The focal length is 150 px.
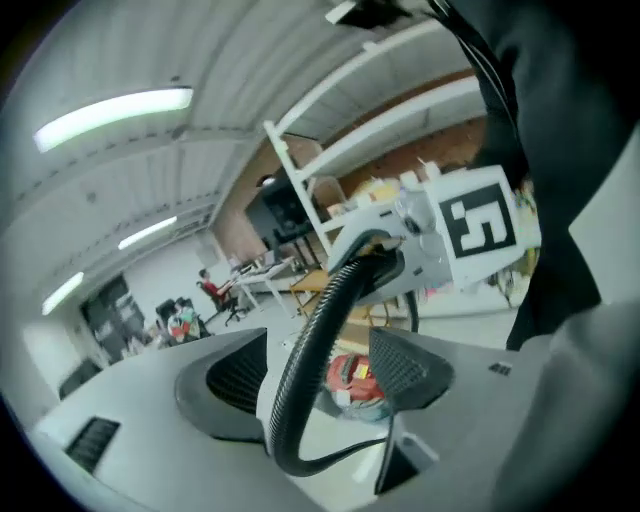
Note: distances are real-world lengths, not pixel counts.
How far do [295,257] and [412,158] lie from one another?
6.609ft

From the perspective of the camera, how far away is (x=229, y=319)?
3123 millimetres

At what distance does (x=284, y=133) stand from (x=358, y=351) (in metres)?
1.876

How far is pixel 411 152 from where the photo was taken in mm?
1077

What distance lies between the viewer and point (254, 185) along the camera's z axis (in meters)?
2.393

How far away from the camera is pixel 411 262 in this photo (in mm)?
151

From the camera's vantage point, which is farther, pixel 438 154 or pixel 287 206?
pixel 287 206

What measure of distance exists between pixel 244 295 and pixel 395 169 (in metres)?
3.595

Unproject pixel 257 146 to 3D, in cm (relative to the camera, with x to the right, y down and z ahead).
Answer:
(-100.8, -170.9, 196.1)

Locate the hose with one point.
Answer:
[310, 350]

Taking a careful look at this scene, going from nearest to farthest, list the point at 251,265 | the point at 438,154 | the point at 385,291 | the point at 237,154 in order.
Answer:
the point at 385,291, the point at 438,154, the point at 237,154, the point at 251,265

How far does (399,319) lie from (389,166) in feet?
4.639

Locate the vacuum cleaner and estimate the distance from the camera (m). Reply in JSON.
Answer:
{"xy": [350, 378], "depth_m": 0.568}

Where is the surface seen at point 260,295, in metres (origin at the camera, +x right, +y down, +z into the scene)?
(-1.739, 1.118, 4.037)

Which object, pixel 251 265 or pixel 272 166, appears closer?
pixel 272 166

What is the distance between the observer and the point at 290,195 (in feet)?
4.708

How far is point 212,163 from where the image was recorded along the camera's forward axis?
218.3 cm

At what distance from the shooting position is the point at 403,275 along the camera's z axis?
0.157 metres

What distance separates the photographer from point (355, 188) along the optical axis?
150.3 centimetres
